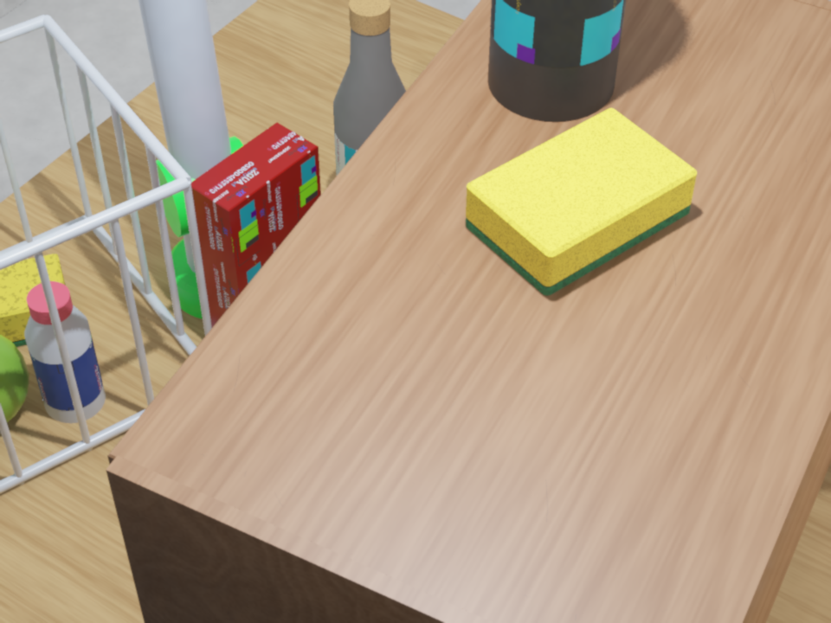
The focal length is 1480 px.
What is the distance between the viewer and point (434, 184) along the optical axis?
2.703 feet

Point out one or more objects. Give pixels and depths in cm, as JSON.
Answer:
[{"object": "sponge", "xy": [579, 200], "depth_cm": 77.0}]

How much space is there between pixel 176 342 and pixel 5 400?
0.149 metres

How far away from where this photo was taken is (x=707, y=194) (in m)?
0.819

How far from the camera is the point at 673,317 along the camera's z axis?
29.79 inches

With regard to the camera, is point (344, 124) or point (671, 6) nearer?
point (671, 6)

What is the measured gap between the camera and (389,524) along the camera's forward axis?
67.0 cm

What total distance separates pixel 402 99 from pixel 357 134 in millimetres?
239

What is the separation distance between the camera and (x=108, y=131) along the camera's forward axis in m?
1.330

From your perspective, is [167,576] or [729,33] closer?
[167,576]

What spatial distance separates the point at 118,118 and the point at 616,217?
434mm

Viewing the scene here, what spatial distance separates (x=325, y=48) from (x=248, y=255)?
417 millimetres

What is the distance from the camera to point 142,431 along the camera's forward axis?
70.5 centimetres

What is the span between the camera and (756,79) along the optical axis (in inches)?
34.97

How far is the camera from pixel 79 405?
104.8 cm

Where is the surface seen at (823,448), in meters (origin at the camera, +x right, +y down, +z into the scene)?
(0.227, 0.076, 0.822)

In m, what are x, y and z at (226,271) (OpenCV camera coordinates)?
(-0.136, -0.029, 1.063)

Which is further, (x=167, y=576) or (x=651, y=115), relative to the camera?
(x=651, y=115)
